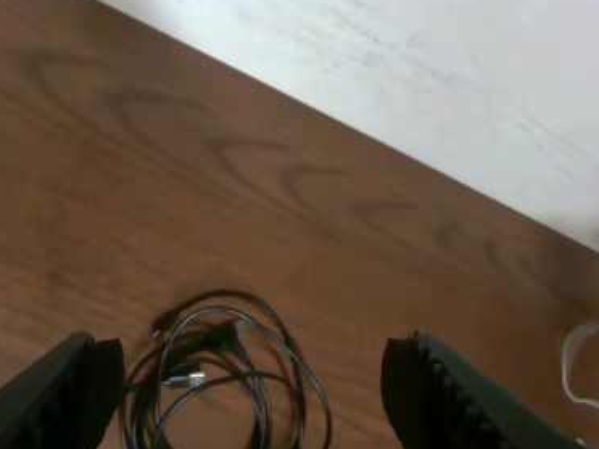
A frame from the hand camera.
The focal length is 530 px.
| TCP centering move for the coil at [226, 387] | Left by 2.7cm, then down by 31.2cm. |
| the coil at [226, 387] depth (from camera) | 48.0cm. |
